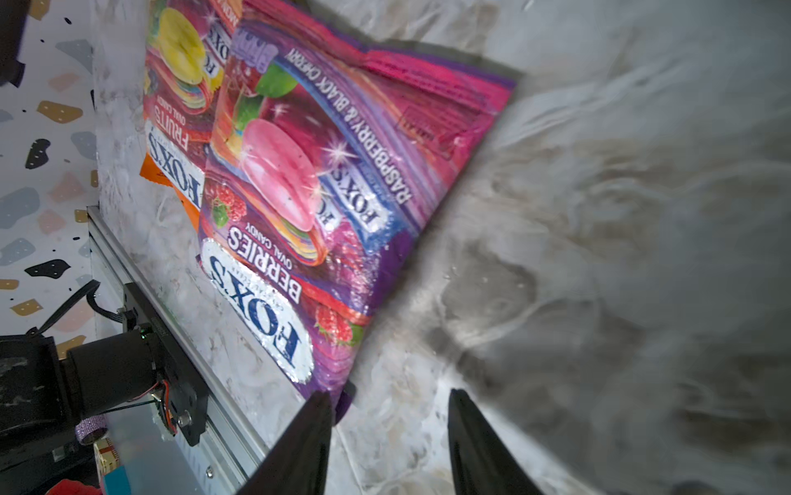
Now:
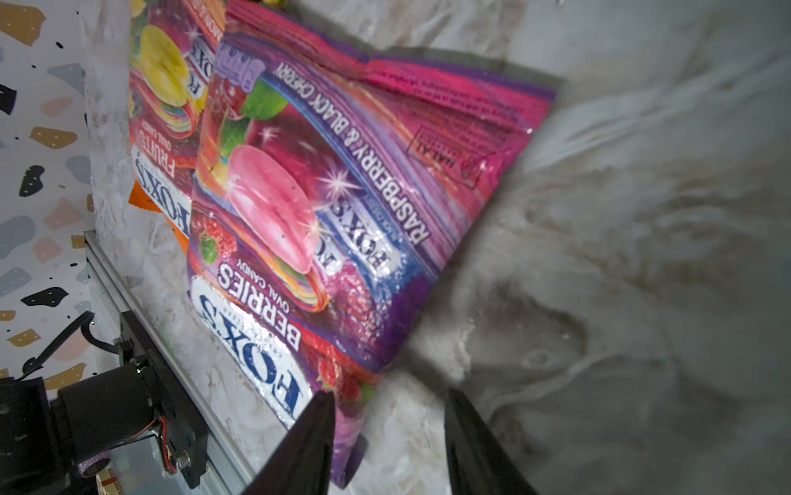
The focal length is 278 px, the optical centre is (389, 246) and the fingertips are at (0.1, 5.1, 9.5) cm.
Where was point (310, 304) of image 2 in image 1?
[310, 259]
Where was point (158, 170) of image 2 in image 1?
[172, 143]
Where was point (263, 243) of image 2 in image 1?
[271, 207]
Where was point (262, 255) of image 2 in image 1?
[269, 217]
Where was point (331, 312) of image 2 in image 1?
[329, 264]
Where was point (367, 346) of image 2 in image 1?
[358, 291]
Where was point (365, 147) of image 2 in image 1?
[361, 122]
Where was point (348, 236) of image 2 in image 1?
[345, 198]
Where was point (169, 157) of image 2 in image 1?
[183, 131]
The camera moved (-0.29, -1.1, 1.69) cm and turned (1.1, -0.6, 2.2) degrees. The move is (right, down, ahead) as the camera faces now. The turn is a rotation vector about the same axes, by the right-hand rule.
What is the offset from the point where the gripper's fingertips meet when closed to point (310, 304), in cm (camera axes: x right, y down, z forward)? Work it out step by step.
Match in image 1: (310, 259)
Lens distortion: small, but non-square pixels can throw off triangulation
Depth ≈ 9.8 cm
Right of the camera ≈ -2.8 cm
Down from the camera ≈ 1.9 cm
Offset = (right, down, depth) - fingertips = (-2.8, 1.9, 9.8) - (0.1, 5.1, 9.5) = (-2.9, -3.2, 0.3) cm
Would closing now pinch that exact spot? no
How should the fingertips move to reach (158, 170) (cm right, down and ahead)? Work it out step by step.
Match in image 1: (172, 143)
Lens distortion: small
Without the rotation = (172, 143) rotated by (-1.1, 0.6, -2.2) degrees = (174, 158)
Parallax in x = 174 - 158 = 16 px
Pixels from centre = 174 - 389 = -215 px
Depth = (focal length * move right - pixels from centre * move ahead) / parallax = (278 * (-0.29) - (-215) * 1.69) / 16 = (-80.62 - (-363.35)) / 16 = 282.73 / 16 = 17.7 cm
Right of the camera ≈ -14.8 cm
Down from the camera ≈ -4.5 cm
Offset = (right, down, depth) - fingertips = (-14.8, -4.5, 17.7) - (0.1, 5.1, 9.5) = (-14.9, -9.6, 8.2) cm
Would closing now pinch that exact spot? no
